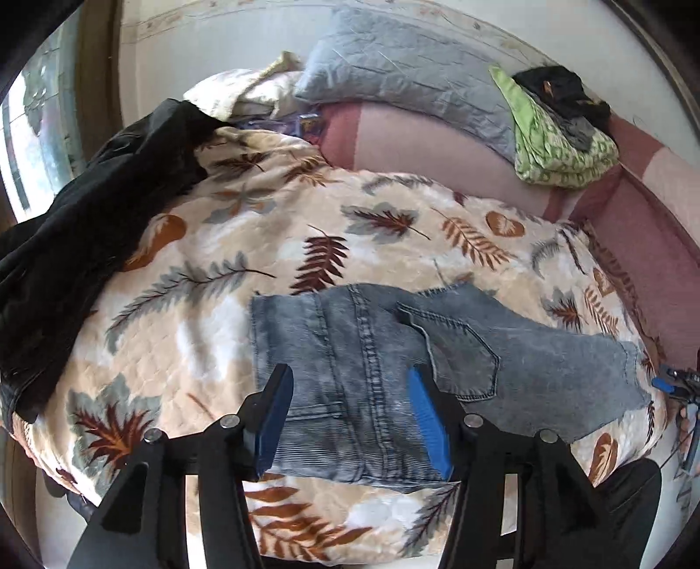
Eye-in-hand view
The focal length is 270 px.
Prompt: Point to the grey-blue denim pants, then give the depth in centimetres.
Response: (394, 363), 22.8cm

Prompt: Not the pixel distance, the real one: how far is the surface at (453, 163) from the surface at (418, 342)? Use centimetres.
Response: 57.8

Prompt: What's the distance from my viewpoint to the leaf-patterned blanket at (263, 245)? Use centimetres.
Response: 34.0

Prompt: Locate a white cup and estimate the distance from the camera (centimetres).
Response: No white cup in view

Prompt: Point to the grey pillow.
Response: (411, 83)

